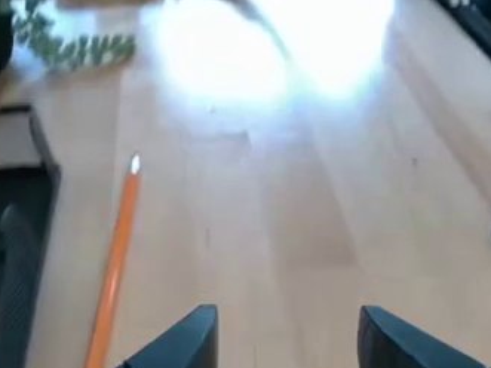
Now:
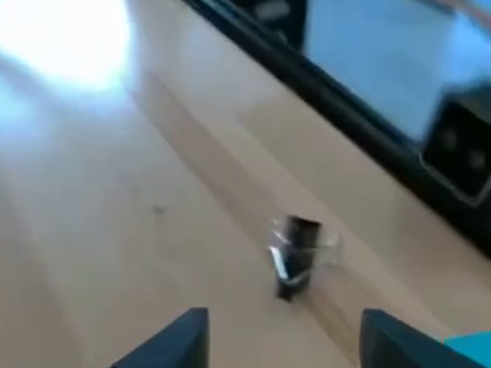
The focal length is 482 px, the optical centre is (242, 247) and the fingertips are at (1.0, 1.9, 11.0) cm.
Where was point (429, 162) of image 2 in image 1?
out of view
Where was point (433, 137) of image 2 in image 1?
out of view
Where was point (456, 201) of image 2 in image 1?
out of view
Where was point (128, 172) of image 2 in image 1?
[394, 130]
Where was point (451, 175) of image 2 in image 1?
out of view
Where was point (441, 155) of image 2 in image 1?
out of view
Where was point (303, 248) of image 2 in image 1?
out of view
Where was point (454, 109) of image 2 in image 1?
out of view
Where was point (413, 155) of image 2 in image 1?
out of view
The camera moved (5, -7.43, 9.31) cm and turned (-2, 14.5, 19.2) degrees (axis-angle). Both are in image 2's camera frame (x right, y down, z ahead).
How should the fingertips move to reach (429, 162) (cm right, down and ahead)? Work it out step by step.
Same point in image 1: out of view, so can't triangulate
Depth ≈ 24.9 cm
Right of the camera = (x − centre x) × depth / focal length = (429 − 242) × 24.9 / 482 = 9.7 cm
Down from the camera = (y − centre y) × depth / focal length = (162 − 247) × 24.9 / 482 = -4.4 cm
Offset = (right, down, depth) − fingertips = (9.7, -4.4, 24.9) − (1.0, 1.9, 11.0) = (8.7, -6.3, 13.9) cm
Between the fingers? no
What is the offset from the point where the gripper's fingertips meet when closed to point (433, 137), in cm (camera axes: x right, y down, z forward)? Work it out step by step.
Same point in image 1: out of view, so can't triangulate
Depth ≈ 24.2 cm
Right of the camera = (x − centre x) × depth / focal length = (433 − 242) × 24.2 / 482 = 9.6 cm
Down from the camera = (y − centre y) × depth / focal length = (137 − 247) × 24.2 / 482 = -5.5 cm
Offset = (right, down, depth) − fingertips = (9.6, -5.5, 24.2) − (1.0, 1.9, 11.0) = (8.6, -7.4, 13.2) cm
Between the fingers? no
